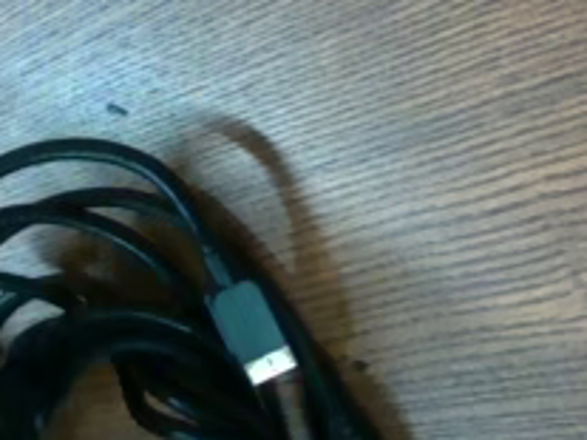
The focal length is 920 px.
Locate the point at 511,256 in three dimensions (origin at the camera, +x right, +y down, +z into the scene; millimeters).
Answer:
(47, 8, 207)

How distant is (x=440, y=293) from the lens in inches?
8.48

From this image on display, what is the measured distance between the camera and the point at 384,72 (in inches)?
8.49

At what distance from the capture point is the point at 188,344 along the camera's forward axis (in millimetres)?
235

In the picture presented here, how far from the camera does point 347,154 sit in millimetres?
222

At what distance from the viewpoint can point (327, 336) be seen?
0.757ft

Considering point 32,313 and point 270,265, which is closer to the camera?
point 270,265

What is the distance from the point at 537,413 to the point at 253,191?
0.280 feet

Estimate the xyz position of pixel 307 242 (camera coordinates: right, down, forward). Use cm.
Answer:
(0.3, 0.6, 23.0)

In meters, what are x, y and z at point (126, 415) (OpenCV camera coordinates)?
(-0.049, 0.058, 0.266)

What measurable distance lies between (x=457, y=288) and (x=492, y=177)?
0.086 feet

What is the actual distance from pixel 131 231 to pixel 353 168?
0.204ft

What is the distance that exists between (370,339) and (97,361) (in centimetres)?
7.9

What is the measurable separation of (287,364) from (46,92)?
111 millimetres

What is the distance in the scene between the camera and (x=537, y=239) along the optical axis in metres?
0.203

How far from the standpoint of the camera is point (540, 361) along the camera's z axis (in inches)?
8.12

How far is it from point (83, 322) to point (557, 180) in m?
0.128

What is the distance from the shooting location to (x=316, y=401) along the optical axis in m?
0.227

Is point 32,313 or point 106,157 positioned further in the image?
point 32,313

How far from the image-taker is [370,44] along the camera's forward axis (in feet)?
0.710

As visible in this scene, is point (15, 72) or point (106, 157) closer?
point (106, 157)
